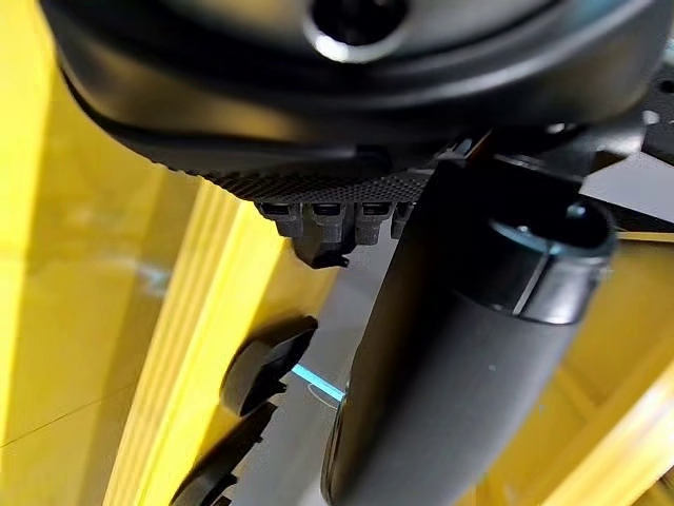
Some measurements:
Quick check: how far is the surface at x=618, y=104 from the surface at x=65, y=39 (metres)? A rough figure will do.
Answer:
Approximately 0.09 m.
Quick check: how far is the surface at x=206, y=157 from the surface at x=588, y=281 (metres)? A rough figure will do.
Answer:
Approximately 0.07 m.
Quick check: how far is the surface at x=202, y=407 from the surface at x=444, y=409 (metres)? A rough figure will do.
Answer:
Approximately 0.39 m.
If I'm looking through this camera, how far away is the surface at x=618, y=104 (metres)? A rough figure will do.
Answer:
Approximately 0.05 m.
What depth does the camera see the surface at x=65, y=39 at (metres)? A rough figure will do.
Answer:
Approximately 0.05 m.
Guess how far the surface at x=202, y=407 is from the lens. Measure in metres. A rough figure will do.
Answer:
Approximately 0.37 m.
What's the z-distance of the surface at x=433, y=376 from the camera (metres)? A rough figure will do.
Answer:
Approximately 0.06 m.
